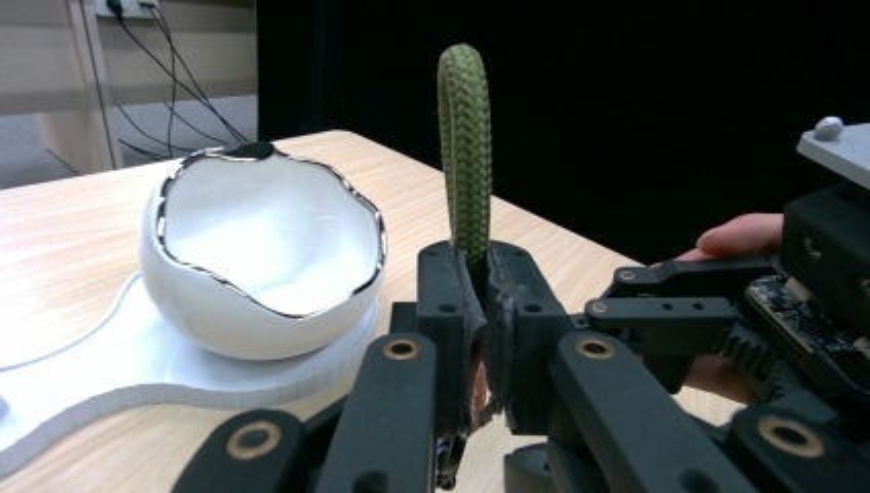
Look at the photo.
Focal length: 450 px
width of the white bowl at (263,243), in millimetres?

About 125 mm, judging by the image.

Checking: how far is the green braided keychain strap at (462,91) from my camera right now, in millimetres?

Approximately 92 mm.

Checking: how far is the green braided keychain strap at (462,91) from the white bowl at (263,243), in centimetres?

About 24.2 cm.

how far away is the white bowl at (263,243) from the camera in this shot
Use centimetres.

Roughly 29.9 cm from the viewpoint.

